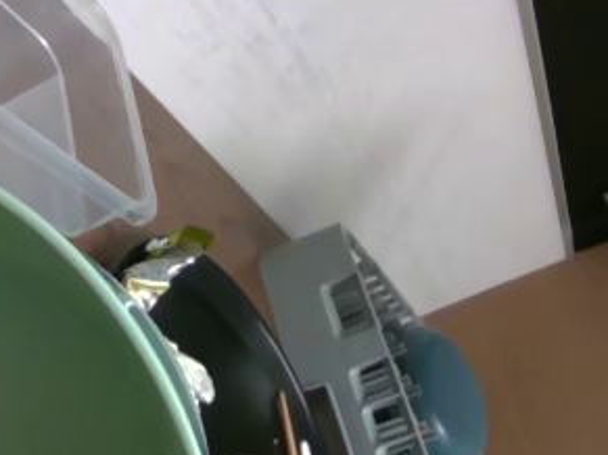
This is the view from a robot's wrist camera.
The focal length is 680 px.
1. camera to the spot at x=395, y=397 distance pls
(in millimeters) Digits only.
655
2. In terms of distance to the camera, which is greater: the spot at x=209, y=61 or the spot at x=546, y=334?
spot at x=546, y=334
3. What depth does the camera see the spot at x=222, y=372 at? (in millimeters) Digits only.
521
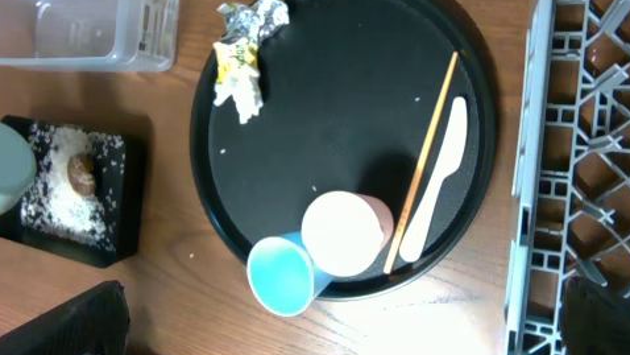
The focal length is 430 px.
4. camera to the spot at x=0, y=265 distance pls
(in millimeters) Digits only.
744
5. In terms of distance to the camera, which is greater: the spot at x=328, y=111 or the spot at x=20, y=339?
spot at x=328, y=111
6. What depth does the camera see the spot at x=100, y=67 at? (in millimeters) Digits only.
565
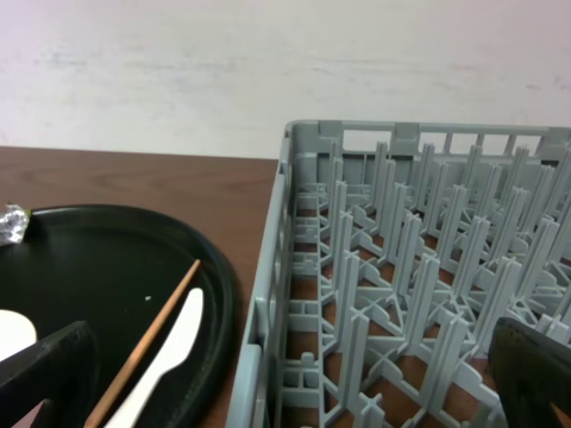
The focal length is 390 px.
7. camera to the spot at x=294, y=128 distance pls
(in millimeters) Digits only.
463
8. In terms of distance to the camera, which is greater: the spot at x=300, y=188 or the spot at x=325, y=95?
spot at x=325, y=95
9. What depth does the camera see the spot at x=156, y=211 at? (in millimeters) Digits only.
485
